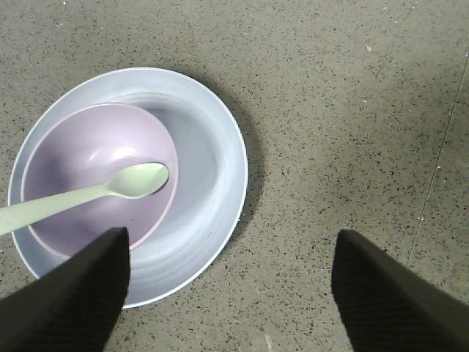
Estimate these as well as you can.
Query: Which direction and how far sideways to align the fingertips with the spoon at (137,181)?
Result: 8.8 centimetres to the left or so.
Query: What's the z-distance of the spoon at (137,181) from the camera?
Result: Roughly 33.1 centimetres.
Query: Is the bowl at (194,231) still farther away than 30 centimetres along the line the tool tip is pointing?
Result: No
Query: For the next grasp on the bowl at (194,231), shift left or shift right?
Result: Left, that's it.
